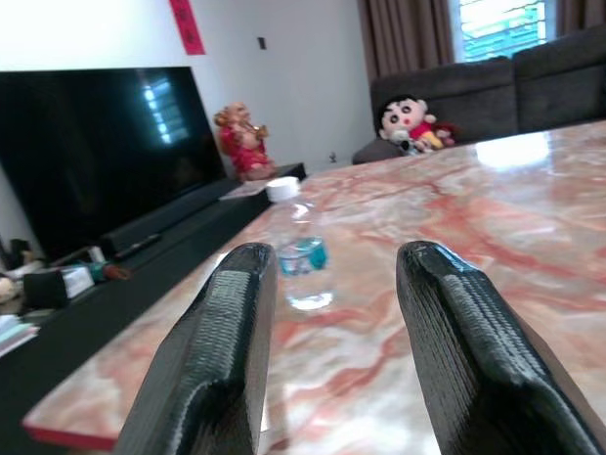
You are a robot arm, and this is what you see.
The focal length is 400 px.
Is point [592, 129] at less than 30 centimetres from the camera? no
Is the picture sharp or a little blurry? The picture is a little blurry, with soft edges on the things in the room.
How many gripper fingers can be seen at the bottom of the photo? Two gripper fingers can be seen.
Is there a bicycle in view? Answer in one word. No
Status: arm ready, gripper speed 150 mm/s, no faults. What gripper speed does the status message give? 150 mm/s
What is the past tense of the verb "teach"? Taught
